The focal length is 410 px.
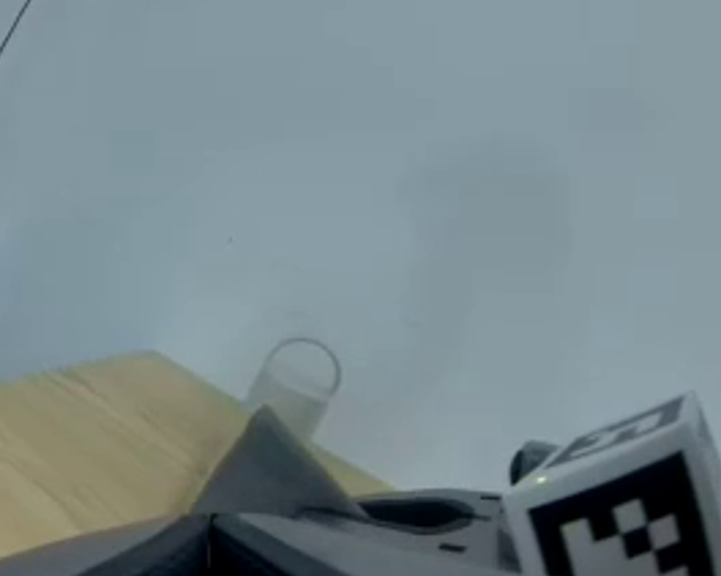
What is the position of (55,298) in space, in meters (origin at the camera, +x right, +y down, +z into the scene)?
(-0.625, 0.019, 0.699)

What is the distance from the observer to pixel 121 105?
69.5 centimetres

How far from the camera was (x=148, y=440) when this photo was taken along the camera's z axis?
0.404 m

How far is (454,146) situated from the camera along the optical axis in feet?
2.182

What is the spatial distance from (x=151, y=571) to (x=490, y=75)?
763 millimetres

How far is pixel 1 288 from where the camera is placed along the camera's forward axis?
706 millimetres

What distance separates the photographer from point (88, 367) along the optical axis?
1.578 ft

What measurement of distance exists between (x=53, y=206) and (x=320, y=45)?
0.635 m

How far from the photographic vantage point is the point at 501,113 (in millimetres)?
662

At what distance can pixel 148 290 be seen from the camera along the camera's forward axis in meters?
0.687

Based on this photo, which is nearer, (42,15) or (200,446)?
(200,446)

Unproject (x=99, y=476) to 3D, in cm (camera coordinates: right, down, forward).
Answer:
(-22.5, 17.7, 30.0)

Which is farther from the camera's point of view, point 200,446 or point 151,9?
point 151,9

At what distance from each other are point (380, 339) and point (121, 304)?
48.3 cm

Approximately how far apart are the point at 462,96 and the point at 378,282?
327 mm

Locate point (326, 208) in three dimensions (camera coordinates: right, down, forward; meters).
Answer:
(-0.051, -0.128, 0.673)

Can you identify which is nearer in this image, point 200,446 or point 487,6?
point 200,446

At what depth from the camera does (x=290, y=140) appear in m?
0.677

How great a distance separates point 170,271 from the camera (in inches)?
27.01

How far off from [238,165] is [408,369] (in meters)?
0.441

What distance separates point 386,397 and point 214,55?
2.232ft
